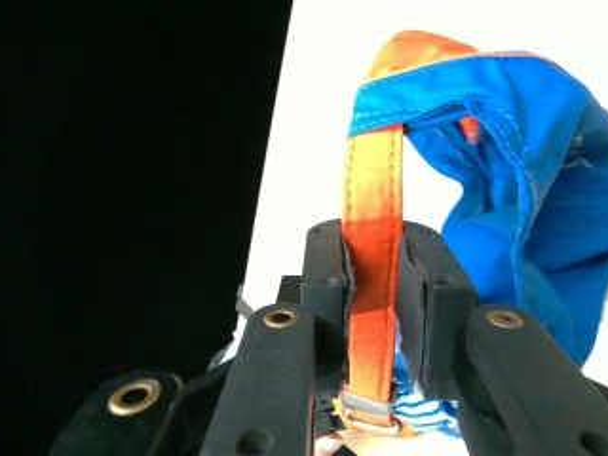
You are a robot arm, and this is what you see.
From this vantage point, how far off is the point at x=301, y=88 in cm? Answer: 54.1 cm.
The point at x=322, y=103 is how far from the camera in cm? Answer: 50.6 cm.
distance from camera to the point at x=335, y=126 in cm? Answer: 48.2 cm.
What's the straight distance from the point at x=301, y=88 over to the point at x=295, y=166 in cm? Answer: 10.2 cm.
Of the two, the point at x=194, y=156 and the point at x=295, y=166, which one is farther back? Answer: The point at x=194, y=156.
